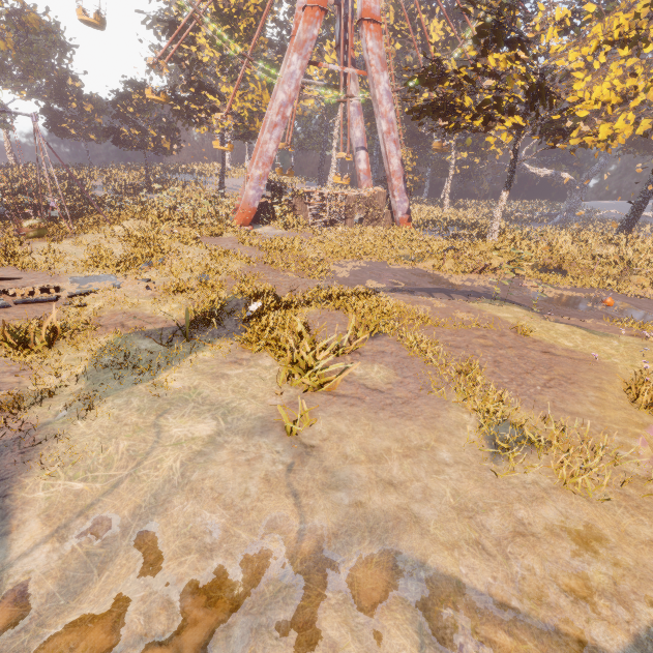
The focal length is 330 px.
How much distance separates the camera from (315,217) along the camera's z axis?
28.9m

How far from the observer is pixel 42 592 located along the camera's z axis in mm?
3312

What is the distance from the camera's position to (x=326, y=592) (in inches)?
139

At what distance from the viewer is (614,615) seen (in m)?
3.50

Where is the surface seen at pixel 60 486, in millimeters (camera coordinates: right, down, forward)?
(-3425, 2066, 4275)

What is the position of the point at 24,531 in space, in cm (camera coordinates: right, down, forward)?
(-346, 235, 381)

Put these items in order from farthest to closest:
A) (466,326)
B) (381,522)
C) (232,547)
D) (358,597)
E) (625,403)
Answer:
(466,326) → (625,403) → (381,522) → (232,547) → (358,597)

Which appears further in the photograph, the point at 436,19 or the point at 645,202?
the point at 436,19

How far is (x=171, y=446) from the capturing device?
198 inches

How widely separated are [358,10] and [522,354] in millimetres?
29543

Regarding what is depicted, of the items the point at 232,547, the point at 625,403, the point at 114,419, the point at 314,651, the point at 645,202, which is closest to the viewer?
the point at 314,651

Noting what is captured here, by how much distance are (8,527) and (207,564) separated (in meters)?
2.36

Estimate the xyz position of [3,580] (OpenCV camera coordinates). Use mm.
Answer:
(-3278, 2575, 3373)

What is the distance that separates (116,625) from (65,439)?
278 cm

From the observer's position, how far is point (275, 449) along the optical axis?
16.9ft

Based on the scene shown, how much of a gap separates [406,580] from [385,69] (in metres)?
32.3

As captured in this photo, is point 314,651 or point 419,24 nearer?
point 314,651

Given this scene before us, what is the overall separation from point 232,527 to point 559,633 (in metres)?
3.62

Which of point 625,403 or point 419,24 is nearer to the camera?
point 625,403

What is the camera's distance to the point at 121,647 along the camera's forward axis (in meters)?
2.99

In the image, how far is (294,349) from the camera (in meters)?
6.88

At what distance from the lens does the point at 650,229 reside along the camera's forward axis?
48081mm

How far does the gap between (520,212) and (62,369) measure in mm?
76076
